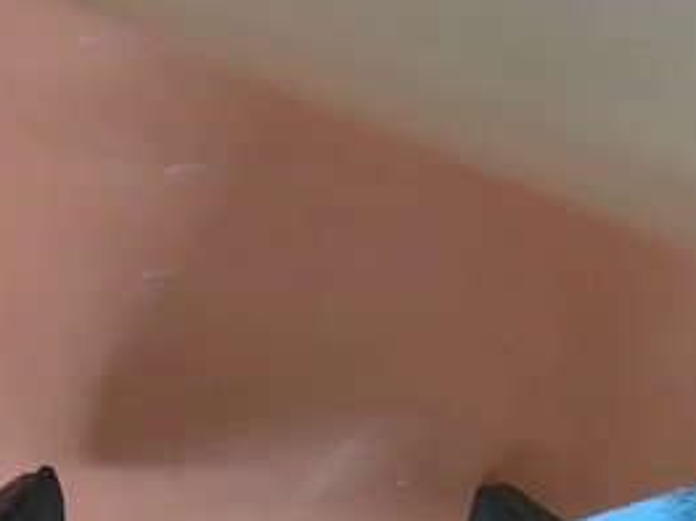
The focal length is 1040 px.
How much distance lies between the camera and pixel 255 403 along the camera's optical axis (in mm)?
163

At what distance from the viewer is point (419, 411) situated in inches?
6.28

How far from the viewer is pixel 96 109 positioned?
0.15 metres

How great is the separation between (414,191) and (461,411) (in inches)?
1.35

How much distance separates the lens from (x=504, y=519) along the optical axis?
0.421 feet

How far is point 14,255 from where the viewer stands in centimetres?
16.2

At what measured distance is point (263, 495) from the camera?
0.17 meters

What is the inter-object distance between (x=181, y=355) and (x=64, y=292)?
0.02m

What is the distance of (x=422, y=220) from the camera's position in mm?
152

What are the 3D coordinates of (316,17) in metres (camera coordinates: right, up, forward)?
(-0.005, 0.033, 0.147)

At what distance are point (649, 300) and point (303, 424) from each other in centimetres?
5.5

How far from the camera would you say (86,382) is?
6.53 inches

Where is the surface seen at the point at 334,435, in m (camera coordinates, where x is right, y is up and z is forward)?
(-0.002, -0.028, 0.162)

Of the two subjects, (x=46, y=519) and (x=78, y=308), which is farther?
(x=78, y=308)

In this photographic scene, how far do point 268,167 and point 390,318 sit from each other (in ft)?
0.09

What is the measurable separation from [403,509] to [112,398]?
0.05 meters

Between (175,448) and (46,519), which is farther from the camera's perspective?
(175,448)

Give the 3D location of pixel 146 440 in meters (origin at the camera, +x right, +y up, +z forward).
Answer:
(-0.033, -0.029, 0.167)

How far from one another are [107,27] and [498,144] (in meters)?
0.06

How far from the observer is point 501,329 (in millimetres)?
154
